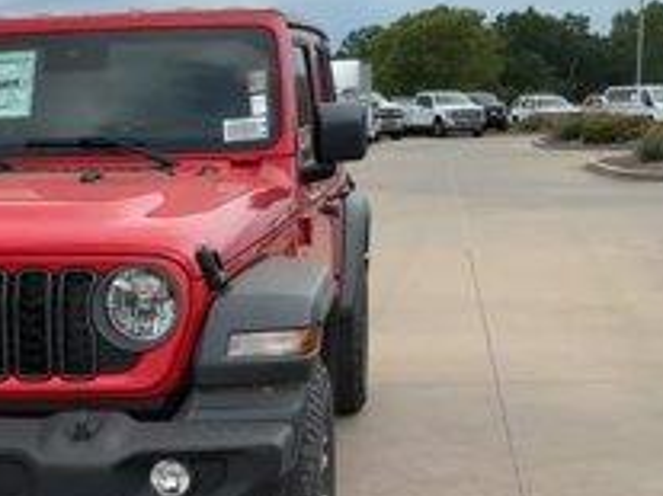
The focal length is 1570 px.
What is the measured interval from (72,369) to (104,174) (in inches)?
44.5

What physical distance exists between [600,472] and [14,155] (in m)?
2.79

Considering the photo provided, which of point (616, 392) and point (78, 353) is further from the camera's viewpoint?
point (616, 392)

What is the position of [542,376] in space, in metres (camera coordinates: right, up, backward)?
(1.13, -0.70, -8.70)

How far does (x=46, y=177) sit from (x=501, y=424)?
3.24 metres

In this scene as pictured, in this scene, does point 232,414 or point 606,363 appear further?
point 606,363

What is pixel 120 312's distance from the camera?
13.2ft

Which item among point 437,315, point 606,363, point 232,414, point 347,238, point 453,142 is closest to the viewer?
point 232,414

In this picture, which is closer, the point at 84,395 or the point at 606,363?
the point at 84,395

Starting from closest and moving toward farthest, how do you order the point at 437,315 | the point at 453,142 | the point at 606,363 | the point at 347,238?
1. the point at 347,238
2. the point at 606,363
3. the point at 437,315
4. the point at 453,142

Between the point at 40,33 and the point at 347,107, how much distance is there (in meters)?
1.11

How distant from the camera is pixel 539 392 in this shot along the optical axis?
8257mm

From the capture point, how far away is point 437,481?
640 centimetres

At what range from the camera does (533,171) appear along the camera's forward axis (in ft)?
94.2

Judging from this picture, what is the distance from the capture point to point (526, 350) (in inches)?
376

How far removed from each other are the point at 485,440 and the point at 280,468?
3.39 m

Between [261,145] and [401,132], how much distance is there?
46.9 meters

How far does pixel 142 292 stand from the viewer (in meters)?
4.03

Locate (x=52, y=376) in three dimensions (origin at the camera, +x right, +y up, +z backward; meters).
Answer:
(-0.71, -0.33, -3.99)

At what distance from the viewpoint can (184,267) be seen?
4041mm

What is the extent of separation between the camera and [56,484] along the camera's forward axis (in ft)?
12.4

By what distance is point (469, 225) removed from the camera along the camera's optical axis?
1780 cm

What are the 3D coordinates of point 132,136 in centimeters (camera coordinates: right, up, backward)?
(-66, 38, -528)
